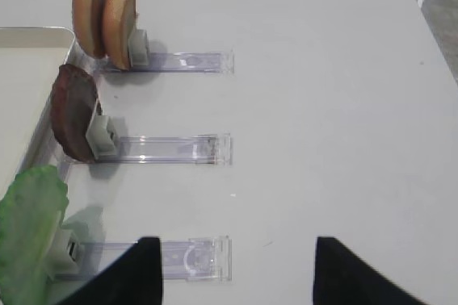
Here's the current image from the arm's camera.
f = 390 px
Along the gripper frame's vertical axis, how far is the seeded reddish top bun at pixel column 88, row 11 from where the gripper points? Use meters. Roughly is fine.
Up 0.08 meters

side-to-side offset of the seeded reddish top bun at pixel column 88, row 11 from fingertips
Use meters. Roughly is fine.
Left 0.15 meters

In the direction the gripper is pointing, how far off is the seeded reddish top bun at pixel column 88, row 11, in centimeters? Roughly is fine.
34 centimeters

